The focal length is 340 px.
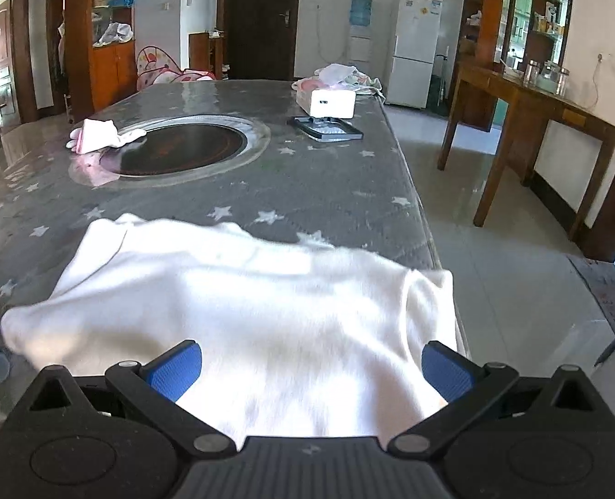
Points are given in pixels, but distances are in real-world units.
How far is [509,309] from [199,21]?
402.9 centimetres

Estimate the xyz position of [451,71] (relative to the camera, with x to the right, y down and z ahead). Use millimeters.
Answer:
(1726, -2184, 3437)

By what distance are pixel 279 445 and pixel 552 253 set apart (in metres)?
2.02

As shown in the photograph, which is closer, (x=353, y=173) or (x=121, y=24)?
(x=353, y=173)

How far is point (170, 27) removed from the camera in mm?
2794

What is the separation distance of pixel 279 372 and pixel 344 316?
56 millimetres

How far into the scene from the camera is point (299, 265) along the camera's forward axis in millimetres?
237

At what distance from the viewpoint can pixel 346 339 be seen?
0.19 m

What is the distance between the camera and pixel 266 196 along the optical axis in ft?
1.07

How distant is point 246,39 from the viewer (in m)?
3.56

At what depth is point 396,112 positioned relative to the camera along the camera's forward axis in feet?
11.08

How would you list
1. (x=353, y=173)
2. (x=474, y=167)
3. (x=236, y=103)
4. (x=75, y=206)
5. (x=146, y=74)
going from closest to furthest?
(x=75, y=206)
(x=353, y=173)
(x=236, y=103)
(x=474, y=167)
(x=146, y=74)

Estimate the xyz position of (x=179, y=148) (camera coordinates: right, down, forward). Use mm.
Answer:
(-178, -141, 431)

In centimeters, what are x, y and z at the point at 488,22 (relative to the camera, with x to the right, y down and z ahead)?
(196.9, -253.9, 270.0)

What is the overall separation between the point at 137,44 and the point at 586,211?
4.27 meters

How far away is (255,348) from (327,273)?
0.253 ft

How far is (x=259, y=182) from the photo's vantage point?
0.35m

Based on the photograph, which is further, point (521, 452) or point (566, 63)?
point (566, 63)

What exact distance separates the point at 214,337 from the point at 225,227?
11.1 cm

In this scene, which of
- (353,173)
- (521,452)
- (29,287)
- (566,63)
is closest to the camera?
(521,452)

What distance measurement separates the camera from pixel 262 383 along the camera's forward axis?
0.542 feet

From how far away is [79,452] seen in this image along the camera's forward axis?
0.04 metres

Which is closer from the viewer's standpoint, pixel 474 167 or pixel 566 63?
pixel 566 63
